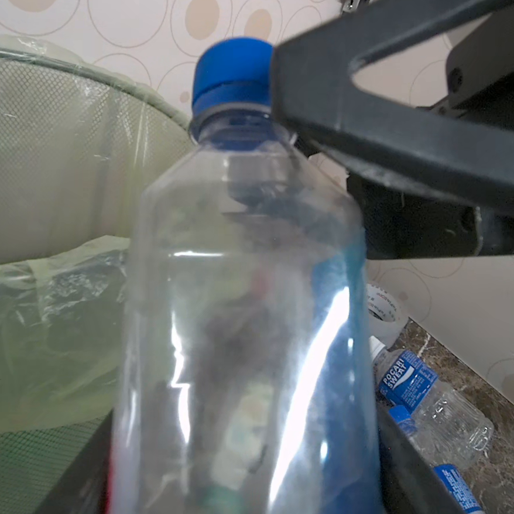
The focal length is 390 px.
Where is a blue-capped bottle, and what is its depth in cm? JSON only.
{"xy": [222, 470], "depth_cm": 6.3}
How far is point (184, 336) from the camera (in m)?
0.070
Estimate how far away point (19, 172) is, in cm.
35.1
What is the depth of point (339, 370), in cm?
7.1
